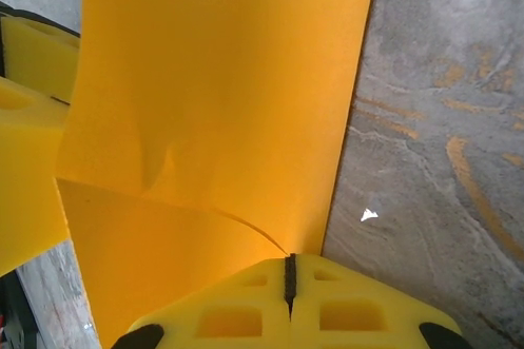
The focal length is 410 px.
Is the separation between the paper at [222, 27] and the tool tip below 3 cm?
no
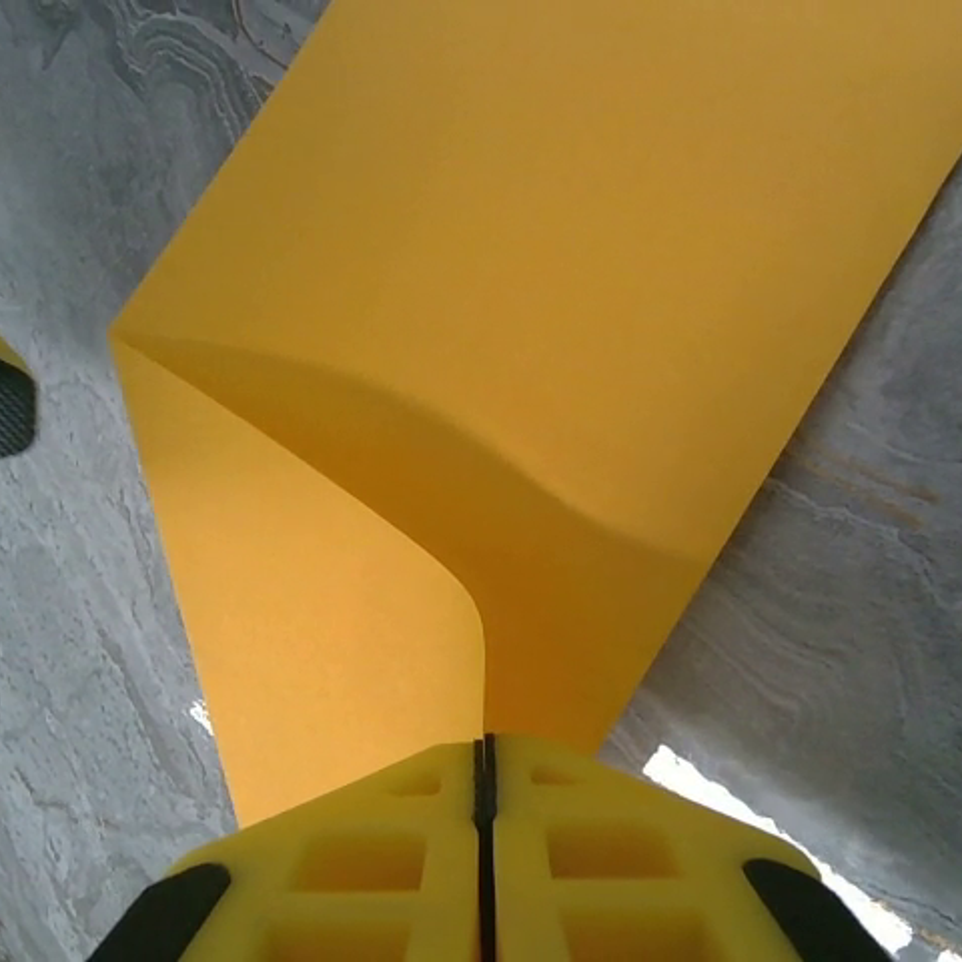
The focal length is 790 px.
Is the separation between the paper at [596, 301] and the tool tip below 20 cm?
yes
